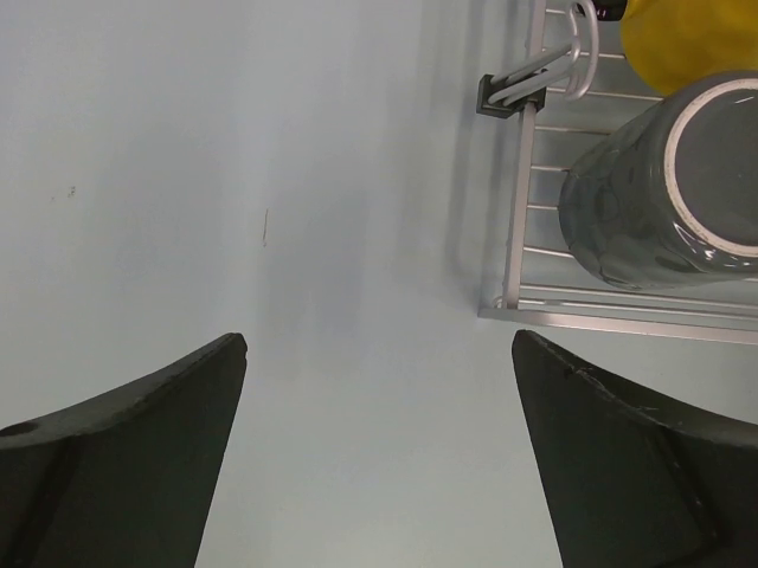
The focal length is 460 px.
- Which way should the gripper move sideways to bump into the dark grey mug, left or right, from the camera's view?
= right
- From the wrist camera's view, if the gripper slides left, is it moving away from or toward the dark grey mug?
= away from
